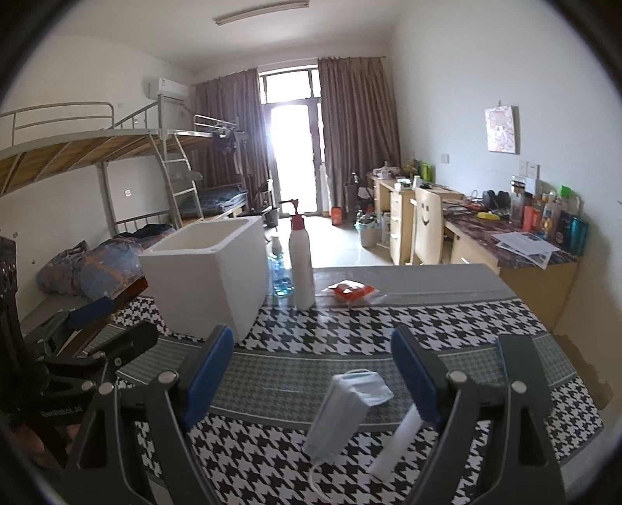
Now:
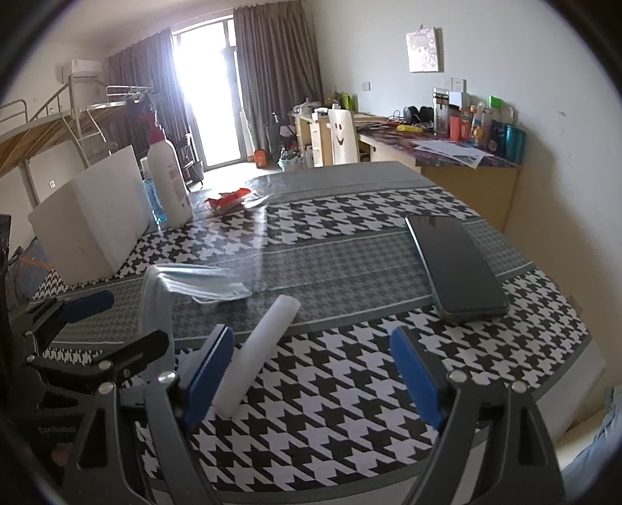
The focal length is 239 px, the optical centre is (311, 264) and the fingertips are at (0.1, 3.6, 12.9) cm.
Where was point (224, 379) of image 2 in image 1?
[379, 457]
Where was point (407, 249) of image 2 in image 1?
[495, 364]
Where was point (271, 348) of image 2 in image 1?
[413, 437]
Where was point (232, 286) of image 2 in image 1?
[382, 389]
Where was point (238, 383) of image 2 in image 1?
[391, 460]
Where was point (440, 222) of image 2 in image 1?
[519, 339]
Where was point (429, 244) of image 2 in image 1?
[511, 362]
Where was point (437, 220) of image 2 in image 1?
[517, 337]
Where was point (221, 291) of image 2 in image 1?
[377, 395]
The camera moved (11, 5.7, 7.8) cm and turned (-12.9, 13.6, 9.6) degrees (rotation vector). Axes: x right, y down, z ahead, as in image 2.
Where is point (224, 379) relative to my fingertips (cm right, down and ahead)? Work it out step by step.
Match in image 1: (379, 457)
Lens distortion: too large to triangulate
Depth ≈ 14.4 cm
Right of the camera ≈ -6.1 cm
Down from the camera ≈ 8.0 cm
From the fingertips = (right, down, depth) - fingertips = (-6.1, 8.0, 14.4) - (0.1, 3.6, 12.9) = (-6.2, 4.4, 1.5) cm
Is that point where the fingertips would close? no
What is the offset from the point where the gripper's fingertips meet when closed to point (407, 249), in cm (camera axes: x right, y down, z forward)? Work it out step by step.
Match in image 1: (495, 364)
Lens distortion: too large to triangulate
Depth ≈ 24.8 cm
Right of the camera ≈ 10.5 cm
Down from the camera ≈ -1.7 cm
From the fingertips = (right, down, depth) - fingertips = (10.5, -1.7, 24.8) - (0.1, 3.6, 12.9) = (10.4, -5.3, 11.9) cm
Is that point where the fingertips would close? no
